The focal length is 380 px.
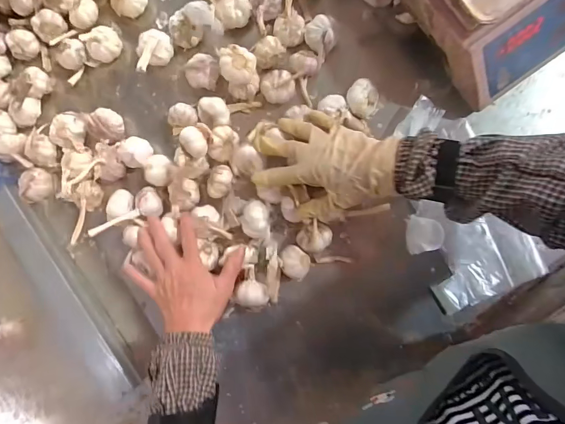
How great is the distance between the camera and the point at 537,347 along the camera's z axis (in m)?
0.263

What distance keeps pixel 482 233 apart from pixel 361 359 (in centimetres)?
24.1

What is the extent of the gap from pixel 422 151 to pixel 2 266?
617 millimetres

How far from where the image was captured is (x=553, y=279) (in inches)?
18.87

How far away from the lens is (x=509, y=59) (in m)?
0.455

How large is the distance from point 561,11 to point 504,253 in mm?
297

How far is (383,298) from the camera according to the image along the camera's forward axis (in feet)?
1.746

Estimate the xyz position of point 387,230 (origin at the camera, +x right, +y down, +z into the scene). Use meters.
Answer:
(0.148, 0.026, 0.531)

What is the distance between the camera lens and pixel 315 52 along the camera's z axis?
20.20 inches

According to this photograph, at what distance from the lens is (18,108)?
1.790 ft

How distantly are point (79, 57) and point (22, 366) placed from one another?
1.549ft

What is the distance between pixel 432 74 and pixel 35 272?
63.5 centimetres

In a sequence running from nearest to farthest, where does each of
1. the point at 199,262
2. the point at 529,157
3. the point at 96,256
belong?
the point at 529,157
the point at 199,262
the point at 96,256

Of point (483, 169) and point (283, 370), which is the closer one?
point (483, 169)

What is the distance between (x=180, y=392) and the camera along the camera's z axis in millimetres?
414

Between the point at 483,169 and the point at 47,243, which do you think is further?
the point at 47,243

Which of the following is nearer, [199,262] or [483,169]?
[483,169]

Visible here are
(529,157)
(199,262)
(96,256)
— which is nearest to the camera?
(529,157)

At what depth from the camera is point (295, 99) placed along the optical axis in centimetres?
54.2

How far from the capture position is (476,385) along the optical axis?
276mm

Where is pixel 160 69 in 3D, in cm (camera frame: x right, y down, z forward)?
(-18.0, -21.1, 55.9)

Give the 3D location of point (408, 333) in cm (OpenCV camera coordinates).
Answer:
(17.5, 16.7, 52.2)

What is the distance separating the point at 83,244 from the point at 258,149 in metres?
0.307
